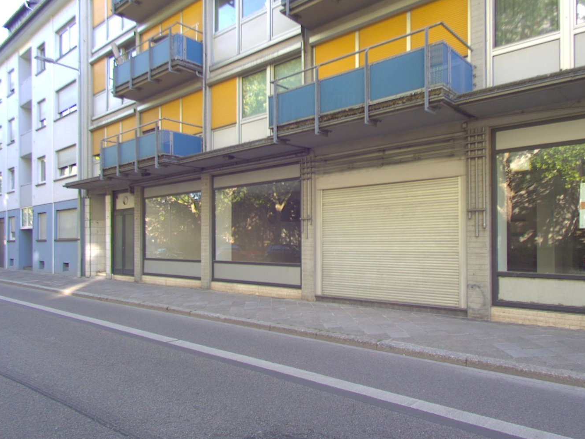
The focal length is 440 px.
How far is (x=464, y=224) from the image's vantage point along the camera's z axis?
8.16 metres

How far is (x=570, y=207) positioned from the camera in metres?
13.6

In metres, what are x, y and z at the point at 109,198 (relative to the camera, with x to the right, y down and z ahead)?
(-7.14, -0.79, 17.28)

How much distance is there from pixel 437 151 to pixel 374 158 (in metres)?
1.40

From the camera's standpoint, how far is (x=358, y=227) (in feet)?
31.9

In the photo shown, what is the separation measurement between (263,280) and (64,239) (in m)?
13.2

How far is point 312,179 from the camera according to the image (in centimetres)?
1050

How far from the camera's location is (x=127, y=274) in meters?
16.3

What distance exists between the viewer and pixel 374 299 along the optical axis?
30.8 ft

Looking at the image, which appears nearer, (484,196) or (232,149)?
(484,196)

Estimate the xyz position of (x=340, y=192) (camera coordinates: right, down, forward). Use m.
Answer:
(1.10, -0.58, 10.10)

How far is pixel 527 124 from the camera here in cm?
747

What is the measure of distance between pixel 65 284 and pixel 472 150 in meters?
15.1

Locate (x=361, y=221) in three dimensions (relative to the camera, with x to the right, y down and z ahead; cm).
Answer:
(151, 4, 968)

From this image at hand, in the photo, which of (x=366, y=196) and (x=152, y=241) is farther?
(x=152, y=241)

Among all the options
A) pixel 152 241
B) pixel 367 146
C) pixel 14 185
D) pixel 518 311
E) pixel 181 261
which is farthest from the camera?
pixel 14 185

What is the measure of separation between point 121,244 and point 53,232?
6556mm

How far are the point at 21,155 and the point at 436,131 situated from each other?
24.3 meters

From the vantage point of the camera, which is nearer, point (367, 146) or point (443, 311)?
point (443, 311)

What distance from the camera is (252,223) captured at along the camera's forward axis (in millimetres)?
19813

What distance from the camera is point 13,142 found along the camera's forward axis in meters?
25.5

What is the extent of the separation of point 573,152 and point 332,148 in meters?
4.69

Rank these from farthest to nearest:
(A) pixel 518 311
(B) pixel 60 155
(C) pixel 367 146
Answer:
(B) pixel 60 155 > (C) pixel 367 146 > (A) pixel 518 311
